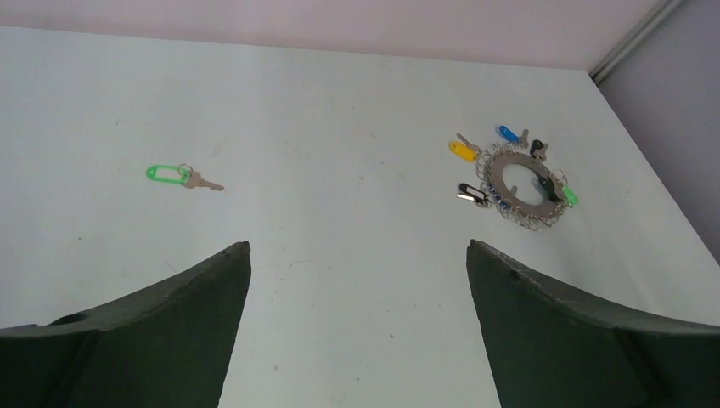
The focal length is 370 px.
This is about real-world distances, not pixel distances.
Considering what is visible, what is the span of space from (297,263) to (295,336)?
8.6 cm

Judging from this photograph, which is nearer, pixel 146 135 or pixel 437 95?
pixel 146 135

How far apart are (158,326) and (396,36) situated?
68.3 cm

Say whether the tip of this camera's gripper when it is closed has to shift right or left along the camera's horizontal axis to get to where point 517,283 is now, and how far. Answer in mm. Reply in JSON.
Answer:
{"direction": "right", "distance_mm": 45}

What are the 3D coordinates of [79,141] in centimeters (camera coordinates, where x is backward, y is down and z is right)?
(-45.1, -7.8, -35.3)

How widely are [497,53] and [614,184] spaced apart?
0.34 meters

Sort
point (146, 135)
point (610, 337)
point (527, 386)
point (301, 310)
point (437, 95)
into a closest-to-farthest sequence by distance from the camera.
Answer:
point (610, 337), point (527, 386), point (301, 310), point (146, 135), point (437, 95)

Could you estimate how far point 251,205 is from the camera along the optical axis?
0.47m

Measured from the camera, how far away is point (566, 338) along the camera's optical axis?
77 millimetres

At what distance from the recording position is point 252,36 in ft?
1.99

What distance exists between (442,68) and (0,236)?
69.7 centimetres

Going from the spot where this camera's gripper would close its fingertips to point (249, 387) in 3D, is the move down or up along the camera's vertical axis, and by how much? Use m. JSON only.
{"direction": "down", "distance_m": 0.167}

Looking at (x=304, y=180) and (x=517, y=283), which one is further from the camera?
(x=304, y=180)

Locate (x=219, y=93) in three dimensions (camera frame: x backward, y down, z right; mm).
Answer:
(-544, -166, -214)

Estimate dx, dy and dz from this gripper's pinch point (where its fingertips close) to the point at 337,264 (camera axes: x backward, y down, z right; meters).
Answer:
(-0.309, 0.056, -0.030)

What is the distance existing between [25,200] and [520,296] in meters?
0.52

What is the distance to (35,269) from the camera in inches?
14.65

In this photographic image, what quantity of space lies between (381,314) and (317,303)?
0.257 ft

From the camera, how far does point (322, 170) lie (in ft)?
1.72

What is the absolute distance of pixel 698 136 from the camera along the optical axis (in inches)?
27.67

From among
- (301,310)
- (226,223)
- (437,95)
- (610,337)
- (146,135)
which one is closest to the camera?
(610,337)

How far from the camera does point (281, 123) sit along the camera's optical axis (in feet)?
1.79

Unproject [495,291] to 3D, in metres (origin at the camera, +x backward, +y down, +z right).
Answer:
(-0.118, 0.028, 0.043)

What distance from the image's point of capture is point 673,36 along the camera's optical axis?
0.73m

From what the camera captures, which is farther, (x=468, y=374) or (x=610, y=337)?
(x=468, y=374)

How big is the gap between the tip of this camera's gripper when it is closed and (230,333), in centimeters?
5.6

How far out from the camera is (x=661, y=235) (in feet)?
2.09
